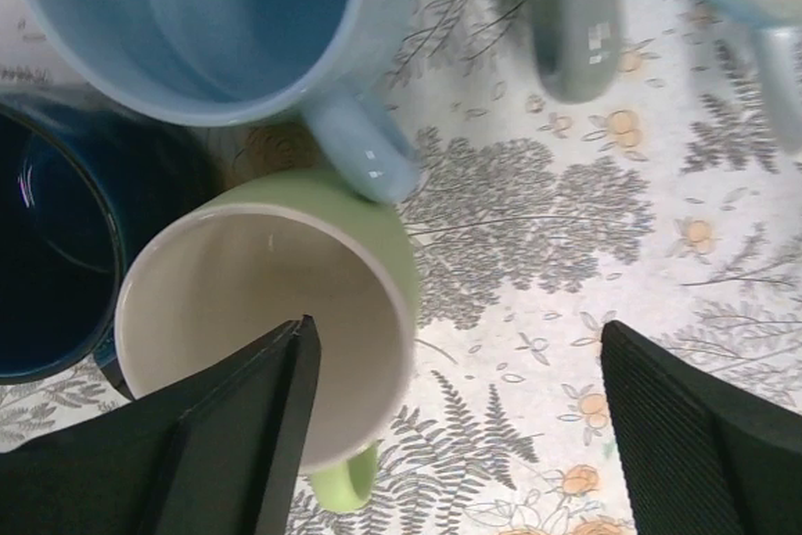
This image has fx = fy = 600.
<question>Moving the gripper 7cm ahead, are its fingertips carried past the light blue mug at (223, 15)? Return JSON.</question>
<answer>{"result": false}</answer>
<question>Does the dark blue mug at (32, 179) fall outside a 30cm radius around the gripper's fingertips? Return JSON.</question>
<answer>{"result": false}</answer>
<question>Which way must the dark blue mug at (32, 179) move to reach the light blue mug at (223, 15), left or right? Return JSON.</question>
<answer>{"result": "right"}</answer>
